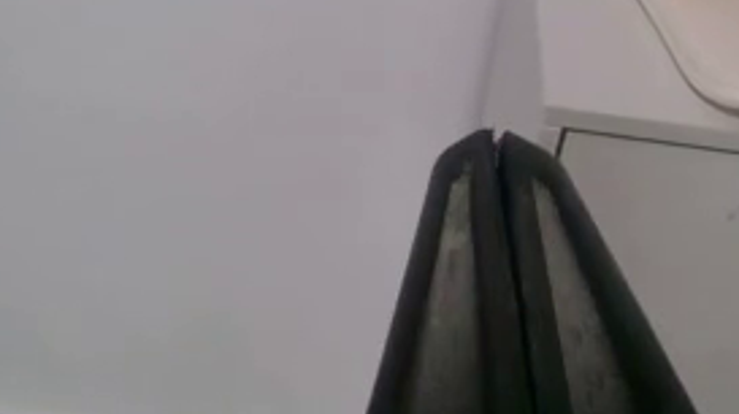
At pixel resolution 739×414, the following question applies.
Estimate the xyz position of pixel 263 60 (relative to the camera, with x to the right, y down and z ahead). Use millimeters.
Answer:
(-71, -98, 597)

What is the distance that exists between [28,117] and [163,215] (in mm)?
119

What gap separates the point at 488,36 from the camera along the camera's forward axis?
0.57 meters

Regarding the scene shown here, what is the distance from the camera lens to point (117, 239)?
71.0 cm

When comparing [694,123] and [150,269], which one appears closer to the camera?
[694,123]

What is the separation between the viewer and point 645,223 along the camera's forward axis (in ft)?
1.11

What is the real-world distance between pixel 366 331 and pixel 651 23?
43.5 centimetres

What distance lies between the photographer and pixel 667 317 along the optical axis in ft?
1.22

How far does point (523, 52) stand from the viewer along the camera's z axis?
38.8cm

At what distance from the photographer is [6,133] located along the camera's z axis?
0.66m

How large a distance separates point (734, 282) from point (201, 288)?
47.7 centimetres

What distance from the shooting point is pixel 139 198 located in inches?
26.85

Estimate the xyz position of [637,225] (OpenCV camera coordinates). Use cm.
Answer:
(10.4, 0.7, 33.8)

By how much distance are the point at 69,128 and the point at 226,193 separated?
12.0cm

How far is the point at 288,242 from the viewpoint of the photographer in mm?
695

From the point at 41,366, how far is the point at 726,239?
2.167 feet

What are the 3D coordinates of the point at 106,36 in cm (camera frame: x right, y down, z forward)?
(-17.4, -11.4, 59.7)

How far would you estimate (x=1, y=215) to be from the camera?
0.71 meters

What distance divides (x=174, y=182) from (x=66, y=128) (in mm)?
85
